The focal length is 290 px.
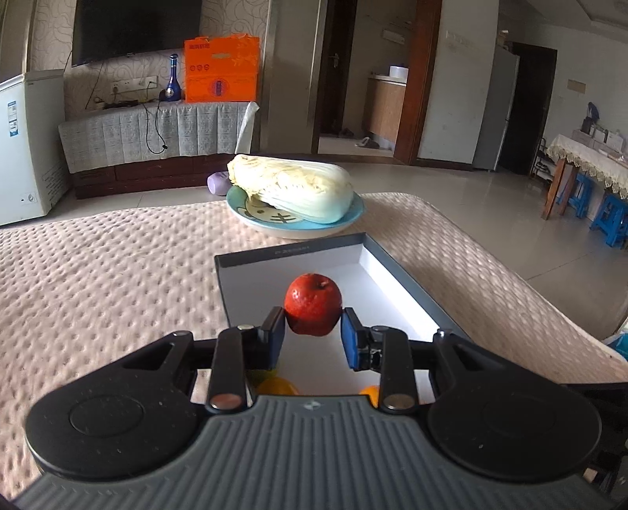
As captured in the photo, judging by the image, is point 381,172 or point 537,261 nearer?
point 537,261

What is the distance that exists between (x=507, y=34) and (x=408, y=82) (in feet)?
4.961

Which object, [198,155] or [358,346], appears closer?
[358,346]

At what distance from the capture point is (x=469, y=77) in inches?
85.08

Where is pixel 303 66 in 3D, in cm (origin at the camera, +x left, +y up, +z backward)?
(6.6, 125.9, -177.5)

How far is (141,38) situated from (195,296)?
76.72 inches

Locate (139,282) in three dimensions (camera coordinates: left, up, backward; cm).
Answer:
(19.5, -4.1, -28.6)

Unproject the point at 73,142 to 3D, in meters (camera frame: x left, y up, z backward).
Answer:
(1.399, 0.607, -1.199)

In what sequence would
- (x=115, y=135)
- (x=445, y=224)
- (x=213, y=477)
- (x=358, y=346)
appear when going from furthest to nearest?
(x=115, y=135)
(x=445, y=224)
(x=358, y=346)
(x=213, y=477)

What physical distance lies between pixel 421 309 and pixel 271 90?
1957 mm

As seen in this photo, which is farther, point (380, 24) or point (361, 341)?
point (380, 24)

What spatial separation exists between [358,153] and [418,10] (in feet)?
5.104

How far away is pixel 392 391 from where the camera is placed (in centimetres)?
6.4

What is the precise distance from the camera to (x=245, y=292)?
288 millimetres

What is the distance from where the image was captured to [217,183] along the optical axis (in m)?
1.526

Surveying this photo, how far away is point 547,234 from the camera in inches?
70.77

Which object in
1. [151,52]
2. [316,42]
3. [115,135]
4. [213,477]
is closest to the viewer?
[213,477]

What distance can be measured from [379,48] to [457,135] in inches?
58.37

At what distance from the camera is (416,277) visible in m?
0.345

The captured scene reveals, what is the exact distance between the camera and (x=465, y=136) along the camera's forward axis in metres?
2.555

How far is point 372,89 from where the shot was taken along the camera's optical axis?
10.051ft

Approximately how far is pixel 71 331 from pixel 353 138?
345.2 centimetres

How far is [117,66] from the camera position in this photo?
1.357 m
